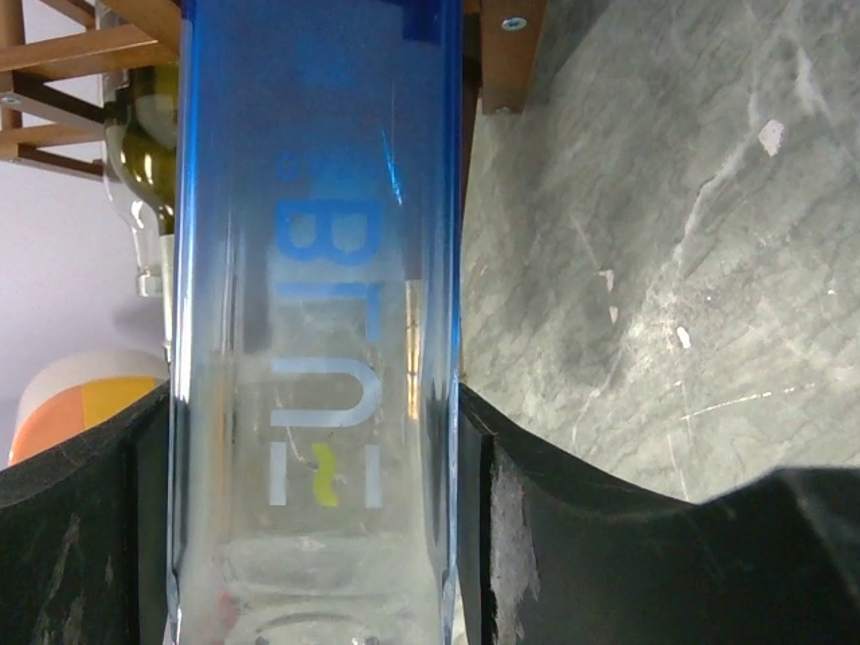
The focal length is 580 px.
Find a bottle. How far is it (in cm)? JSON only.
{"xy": [312, 509], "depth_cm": 11.1}
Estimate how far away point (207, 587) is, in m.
0.109
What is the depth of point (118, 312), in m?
0.840
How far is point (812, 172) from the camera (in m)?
0.183
